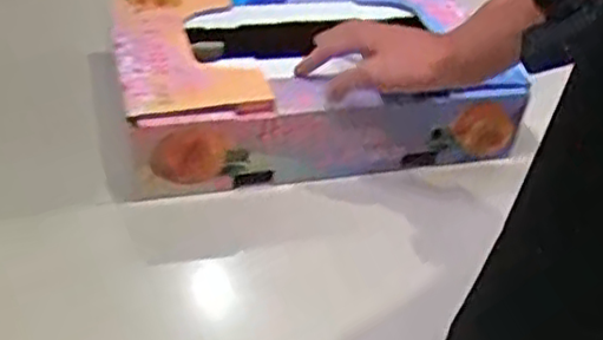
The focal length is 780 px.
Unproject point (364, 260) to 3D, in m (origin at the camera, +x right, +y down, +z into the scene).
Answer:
(0.056, 0.081, 0.701)

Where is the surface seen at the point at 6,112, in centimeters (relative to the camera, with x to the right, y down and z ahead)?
(-36.1, -7.0, 98.4)

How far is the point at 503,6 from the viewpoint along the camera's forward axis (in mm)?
608

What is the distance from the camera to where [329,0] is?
2.940 ft

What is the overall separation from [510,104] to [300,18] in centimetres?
25.0

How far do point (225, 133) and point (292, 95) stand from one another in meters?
0.071

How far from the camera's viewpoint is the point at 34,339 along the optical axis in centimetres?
59.7

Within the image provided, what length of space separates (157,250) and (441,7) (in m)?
0.442

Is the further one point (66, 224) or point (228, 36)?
point (228, 36)

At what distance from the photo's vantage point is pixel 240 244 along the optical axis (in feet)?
2.310

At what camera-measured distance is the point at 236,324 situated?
642 mm

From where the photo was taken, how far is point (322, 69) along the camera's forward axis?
0.755 metres

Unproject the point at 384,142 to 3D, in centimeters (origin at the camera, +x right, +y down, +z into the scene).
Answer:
(8.3, -2.8, 77.8)

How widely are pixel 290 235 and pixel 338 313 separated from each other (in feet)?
0.302

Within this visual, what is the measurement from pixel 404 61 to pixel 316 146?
0.136 meters

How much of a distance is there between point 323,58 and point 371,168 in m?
0.121

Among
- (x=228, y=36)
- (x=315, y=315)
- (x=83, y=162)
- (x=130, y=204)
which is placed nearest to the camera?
(x=315, y=315)

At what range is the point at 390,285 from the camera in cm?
68.3

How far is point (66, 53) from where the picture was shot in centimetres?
105.5

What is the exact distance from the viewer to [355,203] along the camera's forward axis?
751 mm

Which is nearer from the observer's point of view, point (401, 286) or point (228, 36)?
point (401, 286)

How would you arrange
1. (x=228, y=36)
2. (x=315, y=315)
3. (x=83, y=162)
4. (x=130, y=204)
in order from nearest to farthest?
1. (x=315, y=315)
2. (x=130, y=204)
3. (x=228, y=36)
4. (x=83, y=162)
